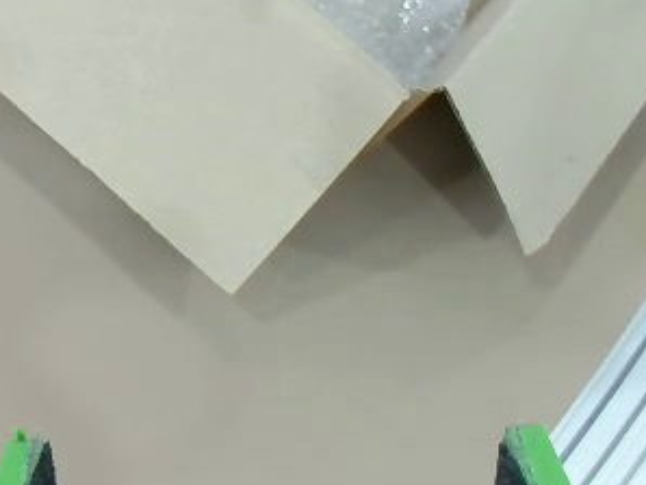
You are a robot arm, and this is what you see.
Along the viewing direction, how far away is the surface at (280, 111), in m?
approx. 0.337 m
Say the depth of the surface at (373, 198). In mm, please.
approx. 422 mm
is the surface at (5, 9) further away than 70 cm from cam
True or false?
false
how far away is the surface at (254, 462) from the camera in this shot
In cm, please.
approx. 39.2 cm
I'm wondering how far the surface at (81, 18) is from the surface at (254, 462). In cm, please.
approx. 23.6 cm
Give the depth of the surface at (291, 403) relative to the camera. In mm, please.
approx. 400 mm
